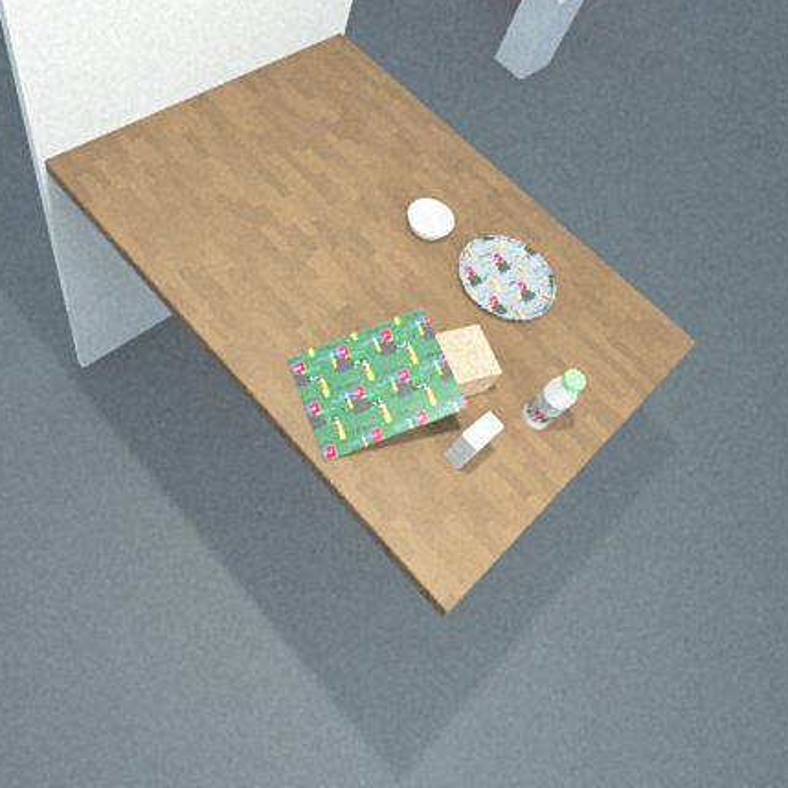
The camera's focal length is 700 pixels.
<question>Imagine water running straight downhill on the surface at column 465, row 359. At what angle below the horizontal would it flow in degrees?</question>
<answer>roughly 0°</answer>
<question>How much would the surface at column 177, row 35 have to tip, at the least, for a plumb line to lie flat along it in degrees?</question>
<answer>roughly 0°</answer>
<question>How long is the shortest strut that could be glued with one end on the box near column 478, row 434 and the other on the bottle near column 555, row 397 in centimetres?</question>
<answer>roughly 8.9 centimeters</answer>
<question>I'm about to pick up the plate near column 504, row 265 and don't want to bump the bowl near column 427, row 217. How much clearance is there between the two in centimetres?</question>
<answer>roughly 4.0 centimeters</answer>
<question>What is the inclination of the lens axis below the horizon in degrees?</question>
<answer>roughly 59°</answer>
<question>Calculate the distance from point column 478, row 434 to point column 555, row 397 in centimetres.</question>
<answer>roughly 13.4 centimeters</answer>
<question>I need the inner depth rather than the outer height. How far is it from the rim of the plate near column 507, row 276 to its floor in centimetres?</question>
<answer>roughly 1.4 centimeters</answer>
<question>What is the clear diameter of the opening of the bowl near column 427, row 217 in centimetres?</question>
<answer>roughly 7.7 centimeters</answer>
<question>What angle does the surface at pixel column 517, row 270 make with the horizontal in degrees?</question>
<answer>roughly 0°</answer>
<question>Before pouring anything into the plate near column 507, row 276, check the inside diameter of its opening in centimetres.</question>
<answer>roughly 17.1 centimeters</answer>
